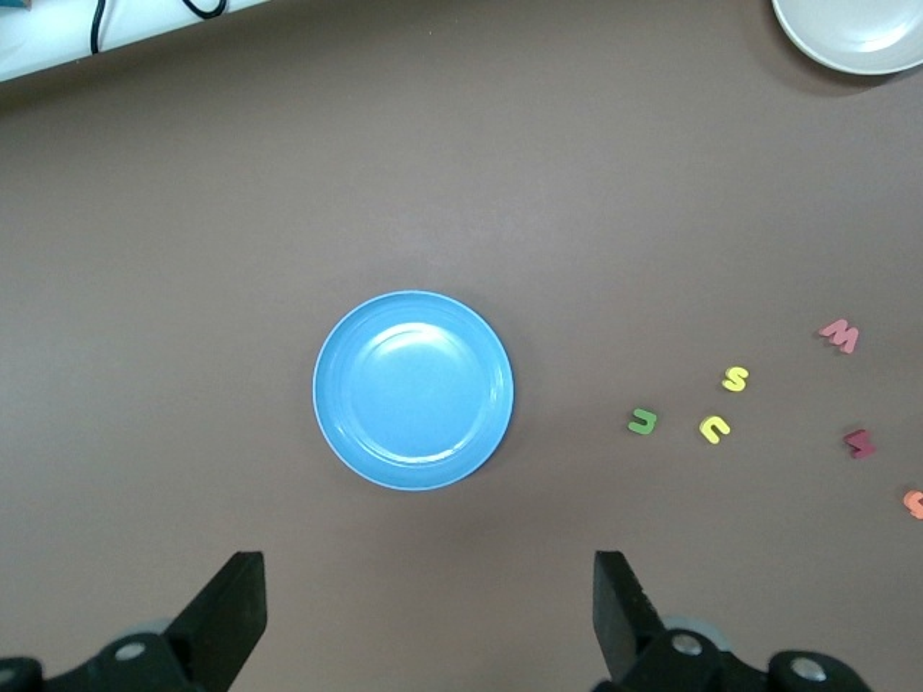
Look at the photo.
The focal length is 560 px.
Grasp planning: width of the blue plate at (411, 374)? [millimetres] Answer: 197
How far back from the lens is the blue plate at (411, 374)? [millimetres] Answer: 567
